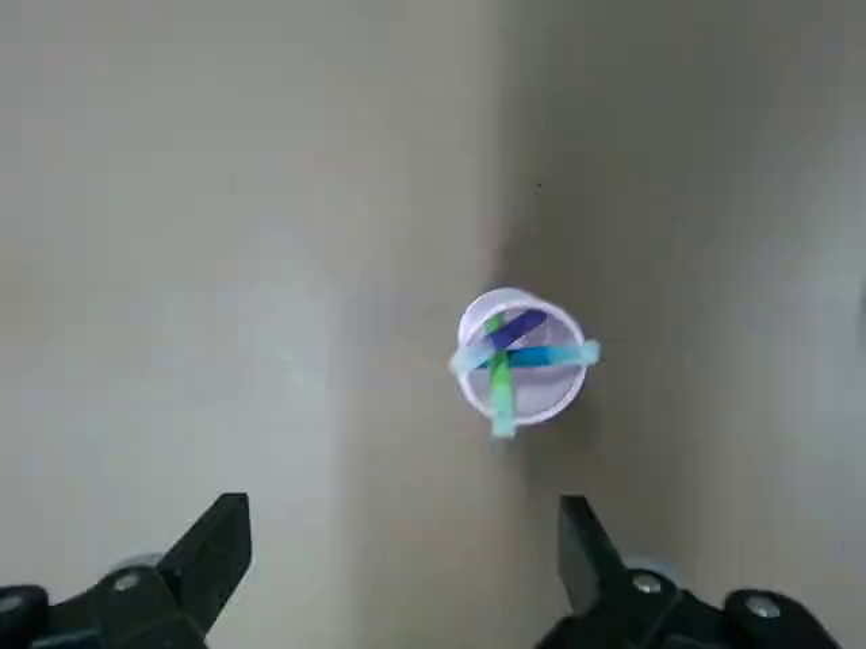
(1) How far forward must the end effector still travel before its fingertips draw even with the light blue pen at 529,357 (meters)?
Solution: 0.23 m
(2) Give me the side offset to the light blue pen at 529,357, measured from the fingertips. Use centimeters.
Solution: 7 cm right
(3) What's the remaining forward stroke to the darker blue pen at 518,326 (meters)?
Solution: 0.26 m
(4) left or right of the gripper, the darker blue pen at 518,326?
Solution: right
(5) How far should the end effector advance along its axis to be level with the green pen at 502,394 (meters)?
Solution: 0.22 m
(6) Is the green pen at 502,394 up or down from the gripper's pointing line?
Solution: down
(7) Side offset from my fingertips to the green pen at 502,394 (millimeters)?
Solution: 53 mm right
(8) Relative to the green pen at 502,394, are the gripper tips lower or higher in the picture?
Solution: lower
